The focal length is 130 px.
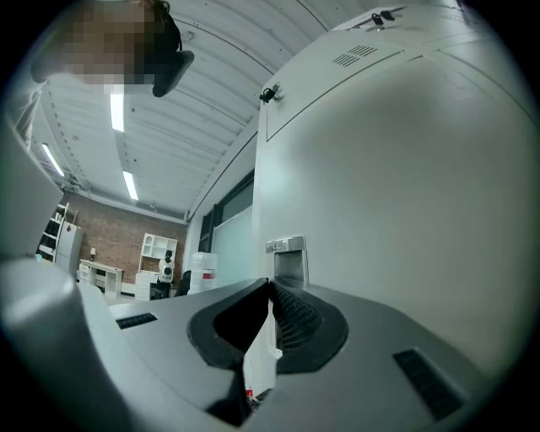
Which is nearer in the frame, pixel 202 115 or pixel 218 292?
pixel 218 292

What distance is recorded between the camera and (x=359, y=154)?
79 millimetres

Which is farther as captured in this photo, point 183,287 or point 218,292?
point 183,287

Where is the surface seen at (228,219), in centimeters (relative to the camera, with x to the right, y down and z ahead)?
(-81.3, 9.4, 235.9)

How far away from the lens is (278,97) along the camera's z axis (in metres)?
0.222

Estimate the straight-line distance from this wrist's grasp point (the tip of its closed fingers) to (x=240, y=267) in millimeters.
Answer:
1634

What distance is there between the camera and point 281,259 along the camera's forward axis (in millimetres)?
116

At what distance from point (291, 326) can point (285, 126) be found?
228mm

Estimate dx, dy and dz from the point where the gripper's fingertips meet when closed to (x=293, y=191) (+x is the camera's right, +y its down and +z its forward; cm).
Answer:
(3.0, -7.6, 2.1)

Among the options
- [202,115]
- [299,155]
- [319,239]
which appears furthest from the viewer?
[202,115]

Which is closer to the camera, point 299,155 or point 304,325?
point 304,325

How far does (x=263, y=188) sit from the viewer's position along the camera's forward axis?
15.7 cm

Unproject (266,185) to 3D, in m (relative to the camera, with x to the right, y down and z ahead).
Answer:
(-0.006, -0.037, 0.155)

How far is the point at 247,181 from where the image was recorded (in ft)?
6.574

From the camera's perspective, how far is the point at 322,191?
10.8cm

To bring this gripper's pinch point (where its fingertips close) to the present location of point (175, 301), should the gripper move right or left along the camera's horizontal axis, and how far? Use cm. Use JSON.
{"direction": "left", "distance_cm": 4.7}

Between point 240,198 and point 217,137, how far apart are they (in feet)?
3.404

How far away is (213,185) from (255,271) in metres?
2.370

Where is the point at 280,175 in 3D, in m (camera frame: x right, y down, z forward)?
(0.011, -0.045, 0.143)

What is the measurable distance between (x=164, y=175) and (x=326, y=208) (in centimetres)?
311.1

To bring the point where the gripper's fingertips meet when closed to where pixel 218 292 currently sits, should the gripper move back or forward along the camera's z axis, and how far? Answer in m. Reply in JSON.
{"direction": "back", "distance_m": 0.032}

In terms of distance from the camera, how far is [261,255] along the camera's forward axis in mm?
136

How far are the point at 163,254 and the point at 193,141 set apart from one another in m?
3.293

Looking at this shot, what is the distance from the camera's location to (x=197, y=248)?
121.01 inches

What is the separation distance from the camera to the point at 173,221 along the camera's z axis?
3466mm

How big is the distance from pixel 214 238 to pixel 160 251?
2.139 meters

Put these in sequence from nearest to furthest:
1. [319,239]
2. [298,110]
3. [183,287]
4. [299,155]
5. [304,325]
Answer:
[304,325], [319,239], [299,155], [298,110], [183,287]
